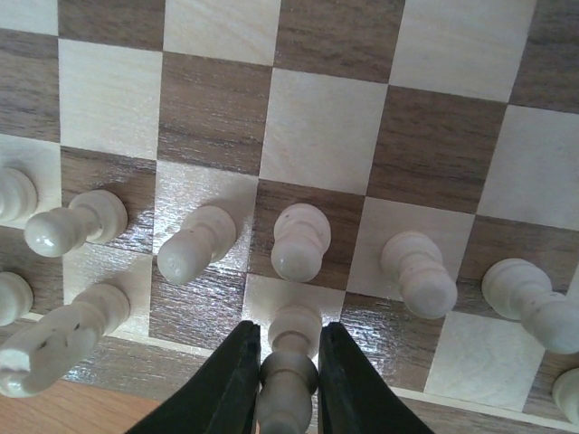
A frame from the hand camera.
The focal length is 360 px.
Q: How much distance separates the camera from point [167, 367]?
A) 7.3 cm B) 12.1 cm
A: B) 12.1 cm
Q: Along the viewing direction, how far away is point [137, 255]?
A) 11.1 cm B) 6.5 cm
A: A) 11.1 cm
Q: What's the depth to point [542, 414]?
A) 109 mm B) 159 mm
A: A) 109 mm
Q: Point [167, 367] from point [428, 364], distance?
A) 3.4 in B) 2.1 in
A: A) 3.4 in
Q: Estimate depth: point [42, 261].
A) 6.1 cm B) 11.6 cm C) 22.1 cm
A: B) 11.6 cm
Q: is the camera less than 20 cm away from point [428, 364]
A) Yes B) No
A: A) Yes
